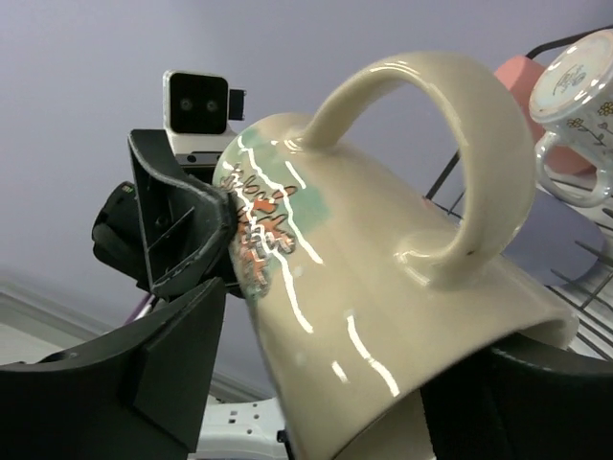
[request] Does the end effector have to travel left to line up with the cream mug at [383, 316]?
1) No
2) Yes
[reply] 1) No
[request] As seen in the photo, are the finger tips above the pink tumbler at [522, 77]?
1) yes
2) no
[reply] 2) no
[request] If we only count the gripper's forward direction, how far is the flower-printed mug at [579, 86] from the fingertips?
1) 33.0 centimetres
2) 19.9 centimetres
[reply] 2) 19.9 centimetres
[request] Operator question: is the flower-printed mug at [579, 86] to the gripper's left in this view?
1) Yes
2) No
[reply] 2) No
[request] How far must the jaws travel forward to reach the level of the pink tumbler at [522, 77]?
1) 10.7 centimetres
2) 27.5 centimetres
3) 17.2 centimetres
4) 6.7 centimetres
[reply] 2) 27.5 centimetres
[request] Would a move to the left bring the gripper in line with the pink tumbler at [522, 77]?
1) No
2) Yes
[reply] 1) No
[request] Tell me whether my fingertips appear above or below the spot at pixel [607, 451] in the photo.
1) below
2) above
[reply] 2) above
